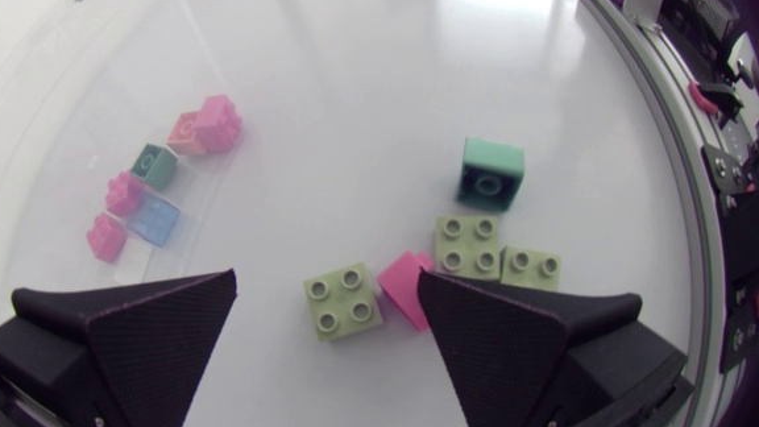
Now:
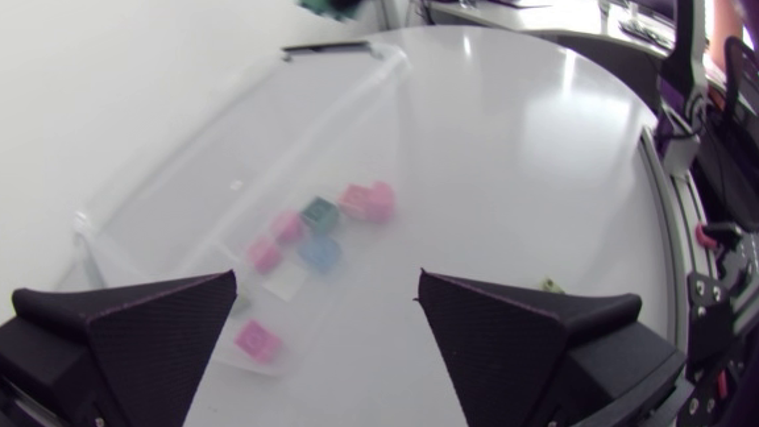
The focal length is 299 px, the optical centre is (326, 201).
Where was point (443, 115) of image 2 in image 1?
[311, 2]
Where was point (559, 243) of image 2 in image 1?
[500, 125]
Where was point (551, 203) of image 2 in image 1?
[475, 72]
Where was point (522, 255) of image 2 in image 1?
[443, 152]
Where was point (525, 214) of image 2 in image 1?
[436, 92]
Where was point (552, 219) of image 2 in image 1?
[482, 93]
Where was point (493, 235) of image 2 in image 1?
[390, 130]
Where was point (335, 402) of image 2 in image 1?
[211, 422]
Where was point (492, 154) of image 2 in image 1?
[377, 28]
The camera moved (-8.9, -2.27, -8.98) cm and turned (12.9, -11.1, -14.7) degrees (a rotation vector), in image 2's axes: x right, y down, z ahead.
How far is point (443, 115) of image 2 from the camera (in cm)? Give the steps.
Match in image 1: (311, 2)
Lens distortion: too large to triangulate
Depth by eye ≈ 44.4 cm
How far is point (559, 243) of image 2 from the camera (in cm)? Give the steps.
Match in image 1: (500, 125)
Lens distortion: too large to triangulate
Depth by eye ≈ 24.2 cm
